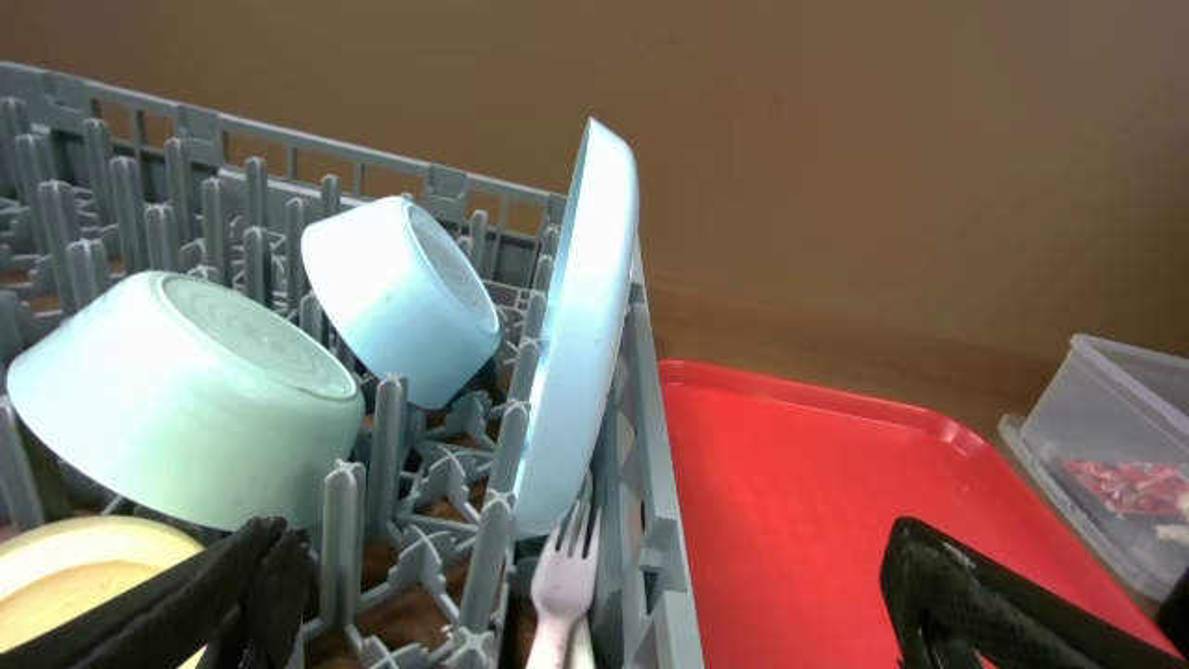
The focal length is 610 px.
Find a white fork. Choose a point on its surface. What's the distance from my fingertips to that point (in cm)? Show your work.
Where the fingertips would meet: at (589, 549), depth ~ 9.5 cm
White fork: at (561, 565), depth ~ 25.2 cm
Forward = object depth - fingertip depth = 25.2 - 9.5 = 15.7 cm
Right of the fingertips ~ -1.3 cm
Down from the fingertips ~ 6.3 cm
Distance = sqrt(forward**2 + right**2 + down**2) = sqrt(15.7**2 + (-1.3)**2 + 6.3**2) = 17.0 cm
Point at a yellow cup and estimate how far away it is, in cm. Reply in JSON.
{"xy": [75, 565], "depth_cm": 16.9}
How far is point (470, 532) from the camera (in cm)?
28.4
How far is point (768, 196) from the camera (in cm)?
60.4
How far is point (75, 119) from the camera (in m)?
0.42
